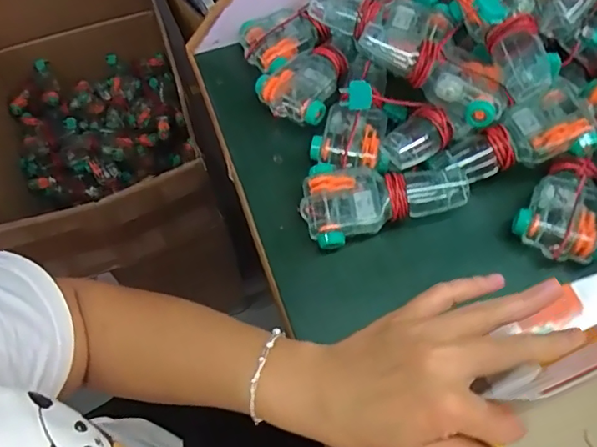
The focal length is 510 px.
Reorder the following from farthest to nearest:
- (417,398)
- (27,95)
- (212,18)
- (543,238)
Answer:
1. (27,95)
2. (212,18)
3. (543,238)
4. (417,398)

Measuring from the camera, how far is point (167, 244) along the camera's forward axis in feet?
2.501

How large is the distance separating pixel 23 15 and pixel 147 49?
24.3cm

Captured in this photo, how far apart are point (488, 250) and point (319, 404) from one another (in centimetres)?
20.6

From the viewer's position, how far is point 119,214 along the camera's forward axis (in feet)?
2.113

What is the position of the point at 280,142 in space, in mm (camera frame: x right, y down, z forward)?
(-16, -74, 459)

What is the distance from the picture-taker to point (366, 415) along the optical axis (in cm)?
27.7

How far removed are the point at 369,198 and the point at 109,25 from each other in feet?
2.710

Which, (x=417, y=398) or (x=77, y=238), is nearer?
(x=417, y=398)

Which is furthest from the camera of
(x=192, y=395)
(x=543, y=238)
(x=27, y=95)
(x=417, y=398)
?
(x=27, y=95)

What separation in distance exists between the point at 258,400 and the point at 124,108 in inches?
34.31

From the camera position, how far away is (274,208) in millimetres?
425

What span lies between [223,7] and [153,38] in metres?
0.653

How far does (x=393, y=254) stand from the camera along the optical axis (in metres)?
0.421

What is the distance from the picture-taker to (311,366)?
300 mm

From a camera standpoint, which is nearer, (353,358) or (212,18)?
(353,358)

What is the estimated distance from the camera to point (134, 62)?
3.502 feet

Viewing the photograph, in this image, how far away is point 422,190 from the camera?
15.94 inches

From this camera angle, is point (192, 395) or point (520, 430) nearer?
point (520, 430)

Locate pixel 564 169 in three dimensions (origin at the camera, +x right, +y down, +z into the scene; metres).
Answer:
(0.208, -0.042, 0.410)

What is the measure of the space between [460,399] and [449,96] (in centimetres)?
23.7

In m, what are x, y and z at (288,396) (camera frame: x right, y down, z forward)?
(-0.006, 0.101, 0.300)

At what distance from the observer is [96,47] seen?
1.024 meters
